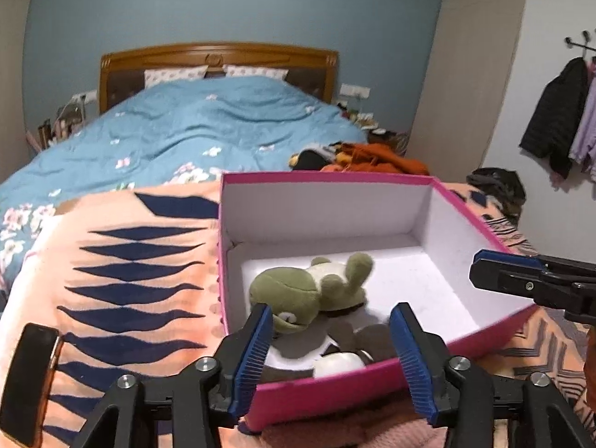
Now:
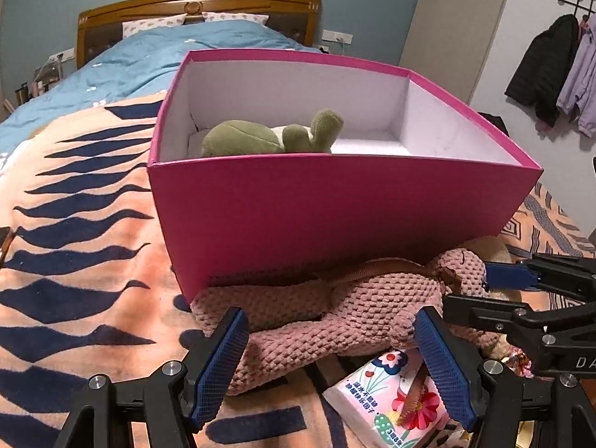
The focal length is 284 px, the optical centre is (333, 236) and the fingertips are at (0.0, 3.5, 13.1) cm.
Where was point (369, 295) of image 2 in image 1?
[394, 436]
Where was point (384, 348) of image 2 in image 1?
out of view
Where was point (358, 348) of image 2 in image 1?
out of view
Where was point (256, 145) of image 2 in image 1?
[298, 297]
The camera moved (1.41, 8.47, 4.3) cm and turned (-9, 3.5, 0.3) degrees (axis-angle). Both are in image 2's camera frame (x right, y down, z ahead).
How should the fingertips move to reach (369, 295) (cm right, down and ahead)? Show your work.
Match in image 1: (394, 436)
Lens distortion: too large to triangulate
Estimated depth ≈ 14.4 cm
Right of the camera = (x - centre x) * depth / focal length = (369 - 333) * 14.4 / 284 = 1.8 cm
Down from the camera = (y - centre y) * depth / focal length = (295 - 236) * 14.4 / 284 = 3.0 cm
From the fingertips = (right, down, depth) - fingertips = (1.8, 3.0, 14.4) - (0.0, 3.5, 13.1) = (1.8, -0.5, 1.3) cm
Between the fingers? maybe
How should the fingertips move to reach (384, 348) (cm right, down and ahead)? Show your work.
Match in image 1: out of view, so can't triangulate
Estimated depth ≈ 14.9 cm
Right of the camera ≈ 2.9 cm
Down from the camera ≈ 6.3 cm
From the fingertips = (right, down, depth) - fingertips = (2.9, 6.3, 14.9) - (0.0, 3.5, 13.1) = (2.9, 2.8, 1.8) cm
Between the fingers? no
